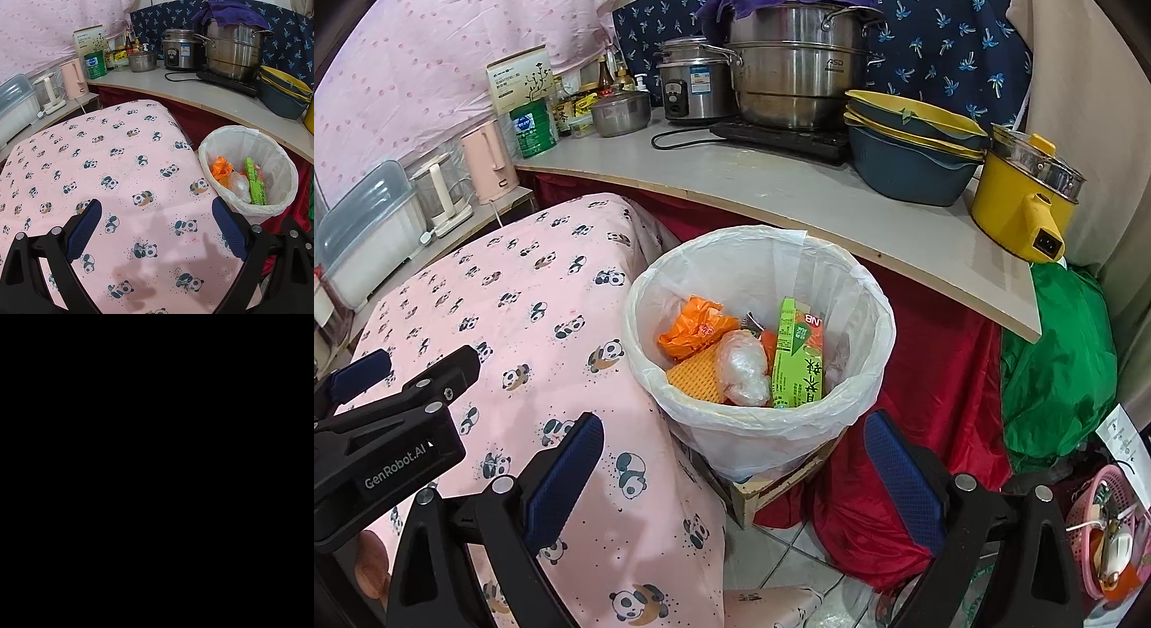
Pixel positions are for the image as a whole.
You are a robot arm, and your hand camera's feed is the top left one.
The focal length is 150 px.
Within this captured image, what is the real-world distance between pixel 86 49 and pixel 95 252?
101.7 cm

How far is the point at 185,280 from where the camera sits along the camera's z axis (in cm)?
14.8

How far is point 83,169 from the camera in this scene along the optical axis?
1.039 ft

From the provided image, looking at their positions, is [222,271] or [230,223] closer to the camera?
[230,223]

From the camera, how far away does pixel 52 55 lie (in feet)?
2.062

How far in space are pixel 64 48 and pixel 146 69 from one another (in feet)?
2.067

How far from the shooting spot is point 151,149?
33.9 centimetres

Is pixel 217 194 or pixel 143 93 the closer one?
pixel 217 194

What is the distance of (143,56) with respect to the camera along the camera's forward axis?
27.90 inches

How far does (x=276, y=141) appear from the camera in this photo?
305 millimetres

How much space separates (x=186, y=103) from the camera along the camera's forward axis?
46.2 centimetres

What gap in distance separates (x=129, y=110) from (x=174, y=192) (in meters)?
0.341

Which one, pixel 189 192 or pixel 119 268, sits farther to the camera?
pixel 189 192

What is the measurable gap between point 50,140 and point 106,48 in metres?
0.743

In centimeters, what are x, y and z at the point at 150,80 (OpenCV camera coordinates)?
(-3.1, -35.8, 63.4)

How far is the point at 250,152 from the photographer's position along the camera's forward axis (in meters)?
0.381

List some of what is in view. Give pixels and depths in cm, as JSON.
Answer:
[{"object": "pink panda tablecloth", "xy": [111, 135], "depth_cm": 39.8}]

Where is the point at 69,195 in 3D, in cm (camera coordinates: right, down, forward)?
(-18.3, 8.1, 26.6)
